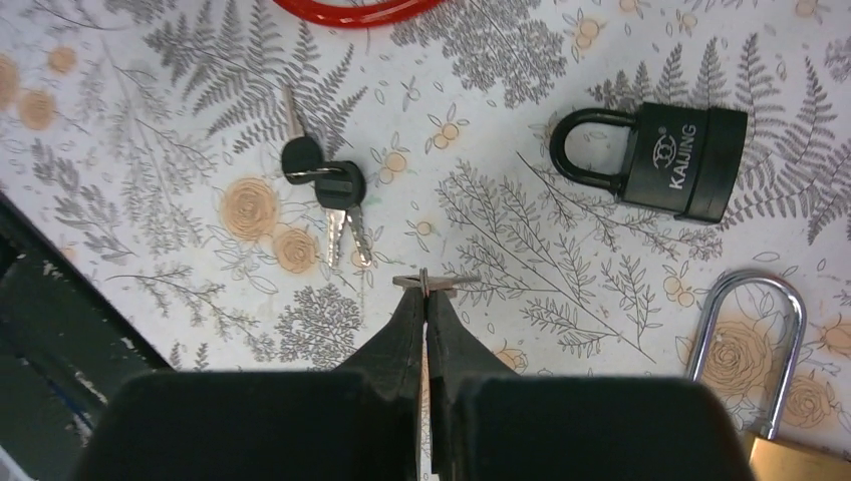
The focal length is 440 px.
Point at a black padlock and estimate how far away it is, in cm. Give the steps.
Pixel: (674, 179)
Endpoints: (638, 205), (653, 103)
Size in the image = √((653 − 638)² + (205 − 103)²) = 103 px
Actual size ≈ 5.1 cm
Depth = focal length × actual size / size in the image = 440 × 5.1 / 103 = 21.8 cm
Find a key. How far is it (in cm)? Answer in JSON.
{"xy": [302, 157], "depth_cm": 25.9}
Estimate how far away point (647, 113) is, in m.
0.216
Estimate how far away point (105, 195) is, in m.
0.289
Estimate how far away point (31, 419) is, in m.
0.293
